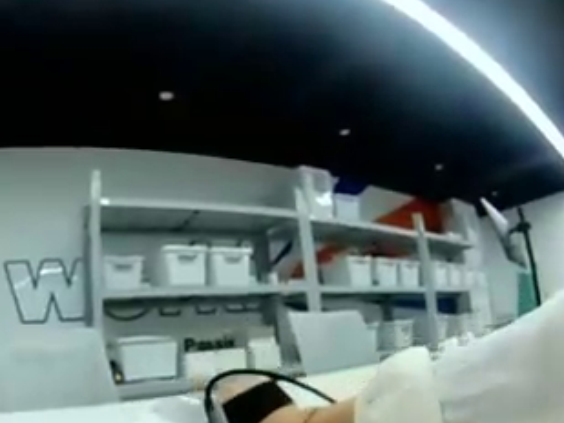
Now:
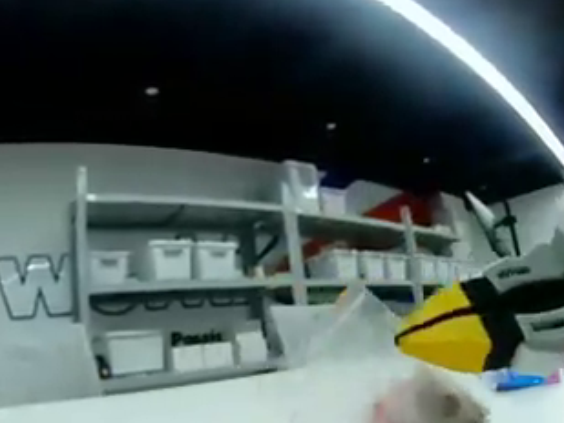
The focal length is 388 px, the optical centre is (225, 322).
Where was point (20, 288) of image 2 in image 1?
[33, 292]
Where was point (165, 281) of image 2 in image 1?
[179, 287]
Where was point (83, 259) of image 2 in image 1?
[96, 264]
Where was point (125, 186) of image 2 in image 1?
[138, 191]
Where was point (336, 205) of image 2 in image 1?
[350, 211]
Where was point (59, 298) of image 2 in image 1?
[71, 302]
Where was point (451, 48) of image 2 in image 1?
[464, 53]
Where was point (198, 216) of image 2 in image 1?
[212, 221]
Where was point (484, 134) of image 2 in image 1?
[496, 140]
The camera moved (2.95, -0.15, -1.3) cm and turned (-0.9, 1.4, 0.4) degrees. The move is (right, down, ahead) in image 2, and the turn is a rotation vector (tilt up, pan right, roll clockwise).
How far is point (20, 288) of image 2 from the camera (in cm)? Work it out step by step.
Match in image 1: (33, 292)
Lens distortion: too large to triangulate
Depth by eye ≈ 257.1 cm
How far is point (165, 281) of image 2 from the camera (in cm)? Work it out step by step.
Match in image 1: (179, 287)
Lens distortion: small
With the camera's turn undone = (179, 287) rotated by (0.9, -1.4, -0.4) degrees = (169, 281)
Parallax in x = 169 − 165 = 4 px, too small to triangulate
Depth by eye ≈ 234.7 cm
